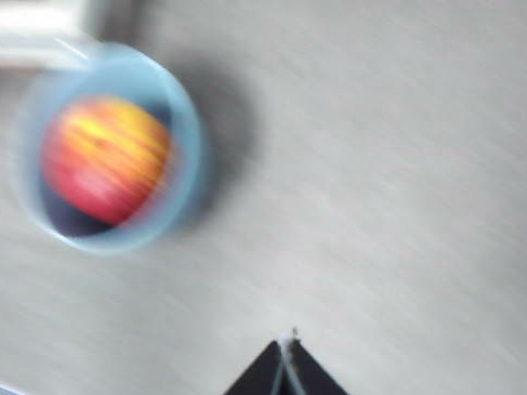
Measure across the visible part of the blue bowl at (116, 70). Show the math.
Actual size ≈ 12.4 cm
Edges: (63, 72), (154, 237)
Apparent size = √((154 - 63)² + (237 - 72)²) = 188 px
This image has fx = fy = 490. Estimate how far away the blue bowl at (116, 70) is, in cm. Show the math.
Depth = focal length × actual size / apparent size = 490 × 12.4 / 188 = 32.3 cm
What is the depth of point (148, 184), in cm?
28.8
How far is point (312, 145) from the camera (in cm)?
30.8
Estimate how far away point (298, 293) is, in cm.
29.7
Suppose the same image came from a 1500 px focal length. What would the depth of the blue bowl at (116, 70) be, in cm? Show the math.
Depth = focal length × actual size / apparent size = 1500 × 12.4 / 188 = 98.9 cm
